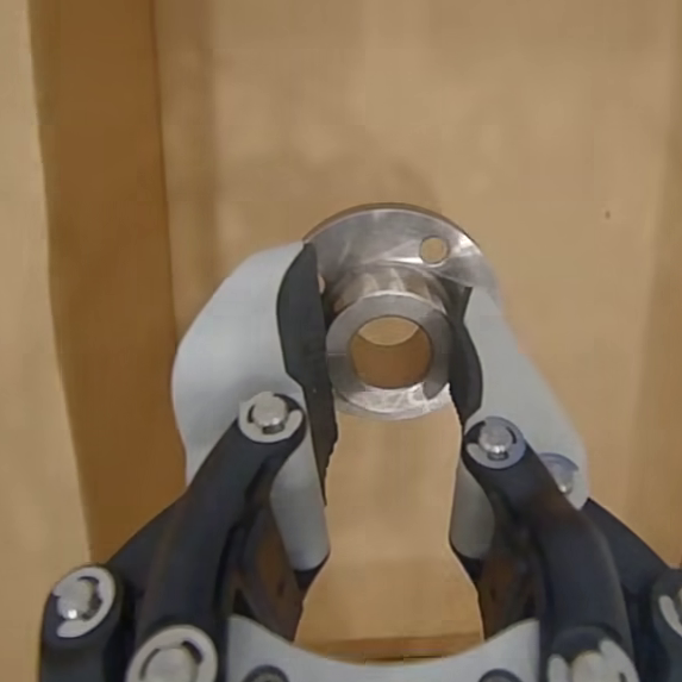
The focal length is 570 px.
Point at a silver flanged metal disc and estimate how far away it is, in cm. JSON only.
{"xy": [389, 263], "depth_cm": 13.9}
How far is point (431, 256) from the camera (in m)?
0.139
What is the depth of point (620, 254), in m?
0.211
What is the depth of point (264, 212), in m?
0.200
